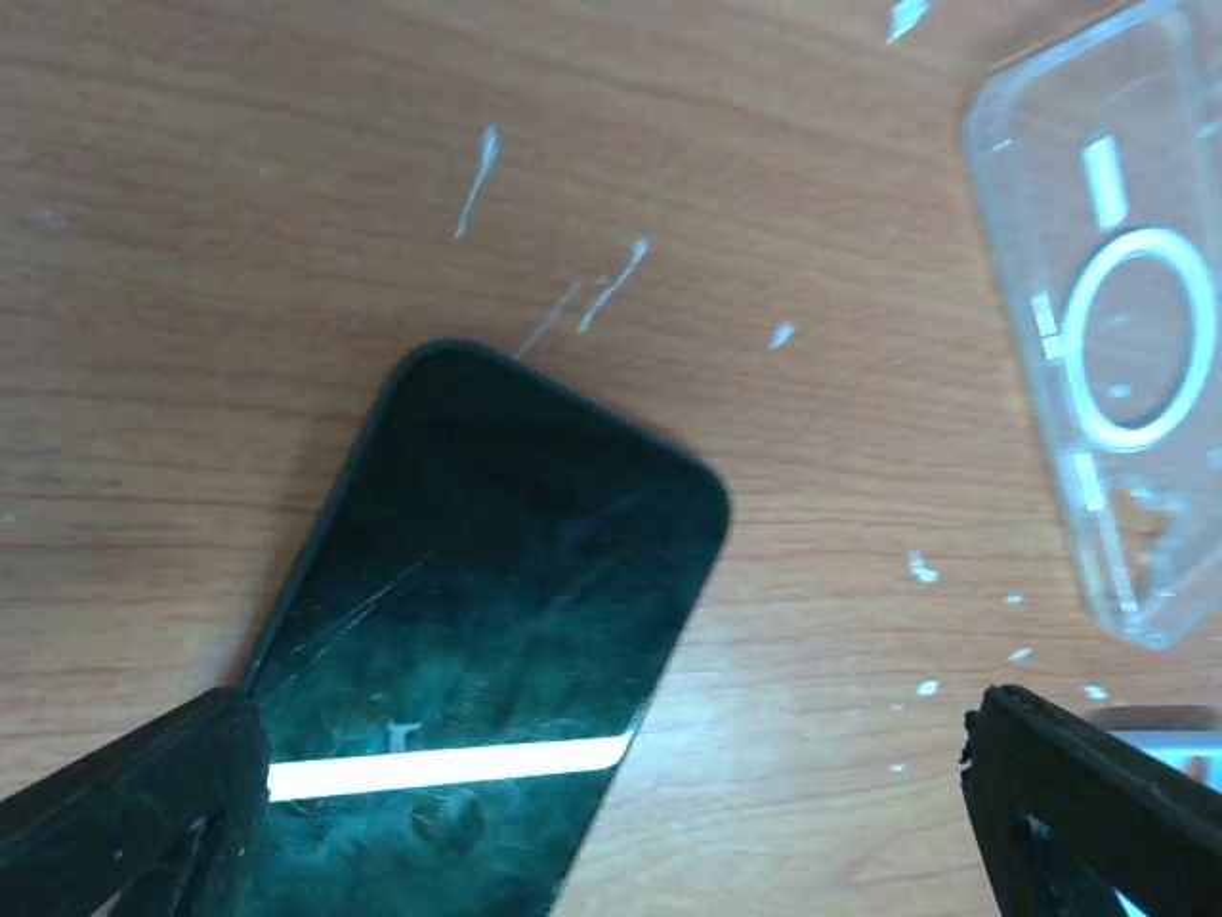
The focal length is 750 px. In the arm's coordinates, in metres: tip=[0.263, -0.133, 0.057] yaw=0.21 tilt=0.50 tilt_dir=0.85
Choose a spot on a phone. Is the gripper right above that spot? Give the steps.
Phone: pixel (503, 568)
Going straight down, the gripper lands at: (517, 620)
Error right in the image ≈ -0.002 m
Error up in the image ≈ 0.011 m
Image right, in the arm's axes = (cos(yaw), sin(yaw)) = (cos(0.21), sin(0.21)) = (0.978, 0.208)
Image up, in the arm's axes = (-sin(yaw), cos(yaw)) = (-0.208, 0.978)
Move = error right × image right + error up × image up = -0.002 × (0.978, 0.208) + 0.011 × (-0.208, 0.978) = (-0.004, 0.010) m
New position = tip + move = (0.263, -0.133) + (-0.004, 0.010) = (0.259, -0.123) m
Length of the move = √((-0.004)² + 0.010²) = 0.011 m
Lined up (within 0.02 m)? 0.011 < 0.02, so yes
